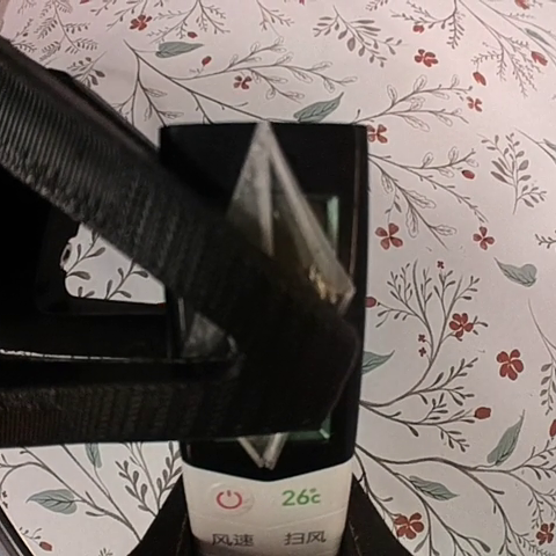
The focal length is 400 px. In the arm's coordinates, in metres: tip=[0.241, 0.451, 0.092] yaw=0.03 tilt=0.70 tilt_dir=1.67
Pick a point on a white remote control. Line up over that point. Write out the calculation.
White remote control: at (266, 498)
Spot straight below the gripper: (267, 477)
Error right in the picture ~ 0.002 m
Error up in the picture ~ 0.007 m (measured parallel to the ground, though from here the point appears below the landing spot)
Picture right, in the arm's axes = (cos(yaw), sin(yaw)) = (cos(0.03), sin(0.03)) = (1.000, 0.030)
Picture up, in the arm's axes = (-sin(yaw), cos(yaw)) = (-0.030, 1.000)
Move = error right * picture right + error up * picture up = 0.002 * (1.000, 0.030) + 0.007 * (-0.030, 1.000) = (0.002, 0.007) m
Target = tip + move = (0.241, 0.451) + (0.002, 0.007) = (0.243, 0.458) m
Distance to move = sqrt(0.002**2 + 0.007**2) = 0.007 m
Lined up before moving (within 0.02 m)? 0.007 < 0.02, so yes
